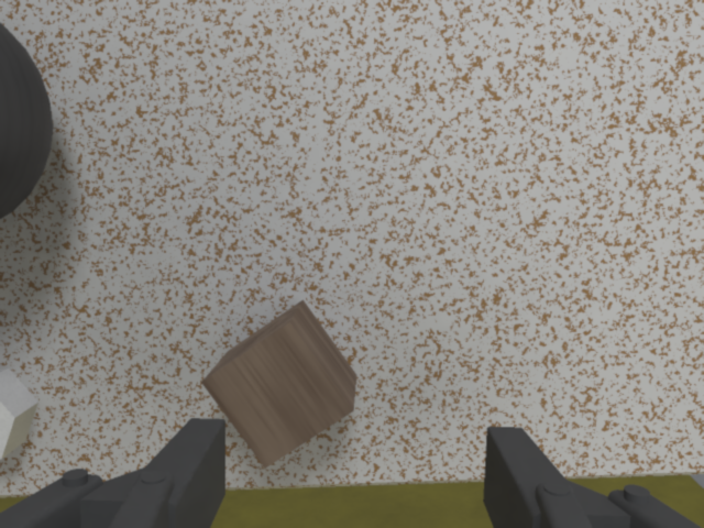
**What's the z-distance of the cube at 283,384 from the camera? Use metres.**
The camera is 0.165 metres from the cube at 283,384.

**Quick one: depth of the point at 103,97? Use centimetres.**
It's about 18.5 centimetres away.

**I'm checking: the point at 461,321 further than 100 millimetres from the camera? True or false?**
true

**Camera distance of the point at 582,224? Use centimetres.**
The depth is 18.5 centimetres.

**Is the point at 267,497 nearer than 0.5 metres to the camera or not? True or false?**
false

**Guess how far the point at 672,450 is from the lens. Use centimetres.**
Estimated at 19.4 centimetres.

